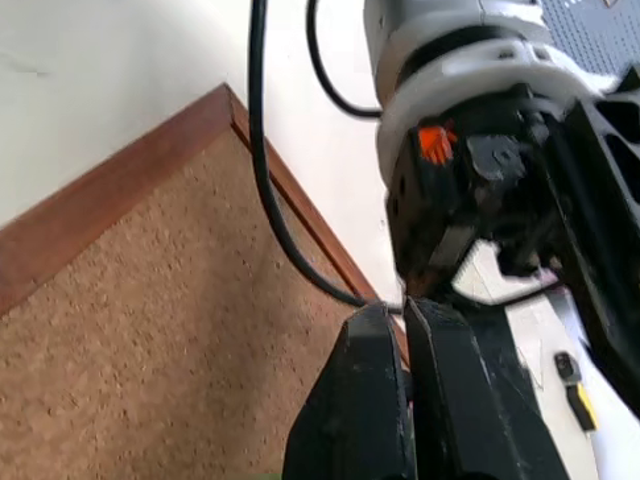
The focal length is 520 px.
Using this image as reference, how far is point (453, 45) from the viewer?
0.150m

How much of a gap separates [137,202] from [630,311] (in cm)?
14.8

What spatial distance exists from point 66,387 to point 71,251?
0.126ft

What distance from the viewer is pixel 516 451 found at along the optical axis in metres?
0.058

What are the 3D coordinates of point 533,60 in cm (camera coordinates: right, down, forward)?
(5.3, -4.5, 12.8)

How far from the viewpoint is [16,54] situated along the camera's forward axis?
6.49 inches

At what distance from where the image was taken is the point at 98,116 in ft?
0.587

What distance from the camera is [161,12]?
23.0 centimetres

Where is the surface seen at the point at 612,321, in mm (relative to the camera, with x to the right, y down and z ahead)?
(51, 14, 88)

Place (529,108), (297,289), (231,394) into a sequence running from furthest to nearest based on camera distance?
(297,289), (231,394), (529,108)

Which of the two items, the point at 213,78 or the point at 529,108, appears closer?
the point at 529,108

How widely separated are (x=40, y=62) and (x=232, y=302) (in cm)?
10.1

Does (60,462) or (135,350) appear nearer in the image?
(60,462)

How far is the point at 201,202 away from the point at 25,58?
7.2 centimetres

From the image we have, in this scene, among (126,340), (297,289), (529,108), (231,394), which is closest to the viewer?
(529,108)

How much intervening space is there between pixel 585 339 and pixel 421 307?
0.111ft

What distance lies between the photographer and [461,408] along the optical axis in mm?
63

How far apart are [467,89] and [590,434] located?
0.711m

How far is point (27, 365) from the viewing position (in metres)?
0.128

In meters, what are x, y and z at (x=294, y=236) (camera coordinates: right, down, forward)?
(-0.011, -0.001, 0.246)

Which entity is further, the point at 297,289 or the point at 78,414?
the point at 297,289

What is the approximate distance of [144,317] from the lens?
0.161 metres

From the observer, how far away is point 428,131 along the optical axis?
4.99 inches
